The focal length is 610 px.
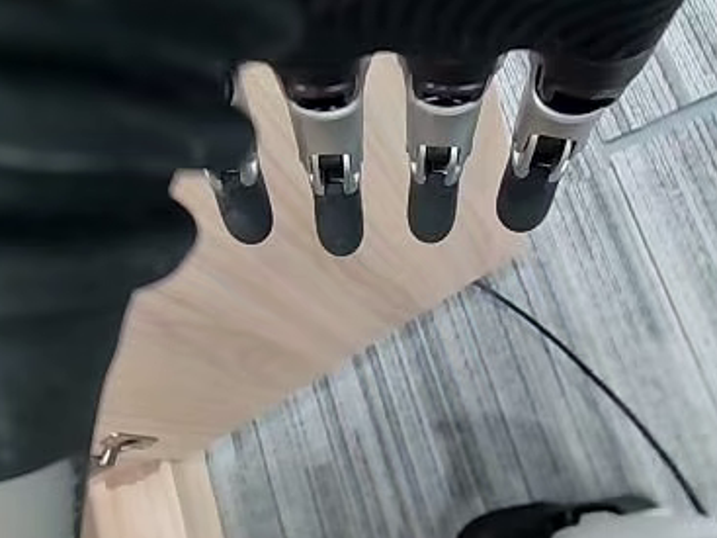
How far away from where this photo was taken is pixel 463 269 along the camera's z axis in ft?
1.84

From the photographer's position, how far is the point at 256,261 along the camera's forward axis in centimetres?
37.7

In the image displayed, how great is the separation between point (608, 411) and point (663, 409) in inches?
1.76

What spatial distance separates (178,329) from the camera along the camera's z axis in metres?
0.40

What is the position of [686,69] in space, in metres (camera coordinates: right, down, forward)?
(0.309, -0.184, 0.650)

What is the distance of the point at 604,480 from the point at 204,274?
42.0 centimetres

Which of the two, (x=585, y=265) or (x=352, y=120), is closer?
(x=352, y=120)

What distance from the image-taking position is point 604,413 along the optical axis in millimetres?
578

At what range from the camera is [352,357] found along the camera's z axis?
25.84 inches

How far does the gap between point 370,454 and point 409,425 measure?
0.05 metres

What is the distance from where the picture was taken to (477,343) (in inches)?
24.73

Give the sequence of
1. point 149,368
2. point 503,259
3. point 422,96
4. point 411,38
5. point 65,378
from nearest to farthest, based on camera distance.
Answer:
point 65,378 < point 411,38 < point 422,96 < point 149,368 < point 503,259

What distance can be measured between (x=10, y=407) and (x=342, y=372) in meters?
0.61

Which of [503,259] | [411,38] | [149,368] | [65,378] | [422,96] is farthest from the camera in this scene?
[503,259]

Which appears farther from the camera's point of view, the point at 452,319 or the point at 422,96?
the point at 452,319

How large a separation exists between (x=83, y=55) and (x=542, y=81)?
9.3 cm

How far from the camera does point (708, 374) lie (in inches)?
22.31

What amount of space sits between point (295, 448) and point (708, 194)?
0.47 m

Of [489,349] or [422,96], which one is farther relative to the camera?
[489,349]

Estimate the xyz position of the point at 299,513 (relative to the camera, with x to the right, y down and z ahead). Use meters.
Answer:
(-0.062, 0.260, 0.623)

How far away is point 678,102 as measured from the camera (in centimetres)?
64.3

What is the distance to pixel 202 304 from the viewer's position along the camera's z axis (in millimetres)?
390

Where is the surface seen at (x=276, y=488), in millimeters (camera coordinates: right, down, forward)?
(-90, 238, 638)
